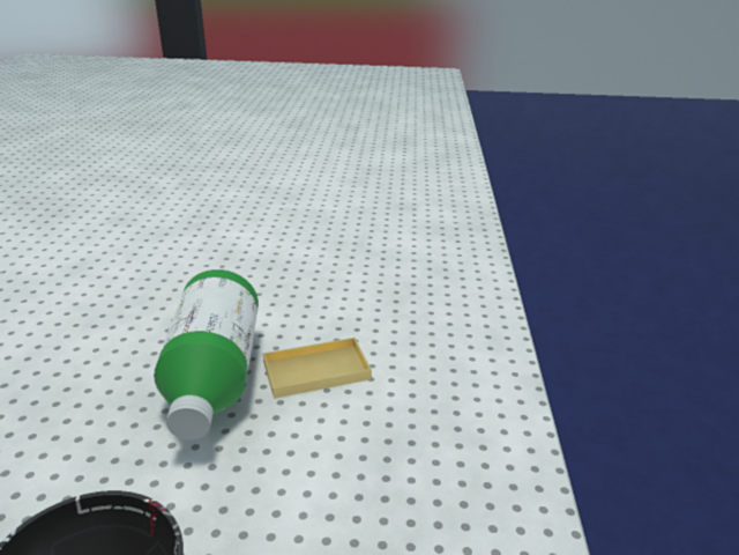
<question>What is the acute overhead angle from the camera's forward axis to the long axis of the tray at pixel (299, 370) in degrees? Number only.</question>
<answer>71</answer>
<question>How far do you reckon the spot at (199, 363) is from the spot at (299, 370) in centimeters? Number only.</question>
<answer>10.9</answer>
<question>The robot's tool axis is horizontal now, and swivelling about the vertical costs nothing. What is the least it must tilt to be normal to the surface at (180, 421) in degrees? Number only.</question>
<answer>0</answer>
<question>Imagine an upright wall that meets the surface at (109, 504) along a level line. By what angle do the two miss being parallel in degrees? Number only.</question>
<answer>16</answer>
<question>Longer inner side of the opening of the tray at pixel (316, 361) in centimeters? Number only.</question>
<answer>8.1</answer>
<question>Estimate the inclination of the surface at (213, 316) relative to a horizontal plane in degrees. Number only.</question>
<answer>13</answer>
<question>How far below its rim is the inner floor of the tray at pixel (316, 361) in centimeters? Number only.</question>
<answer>0.8</answer>
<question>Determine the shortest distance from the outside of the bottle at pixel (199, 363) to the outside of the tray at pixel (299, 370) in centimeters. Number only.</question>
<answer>1.3</answer>
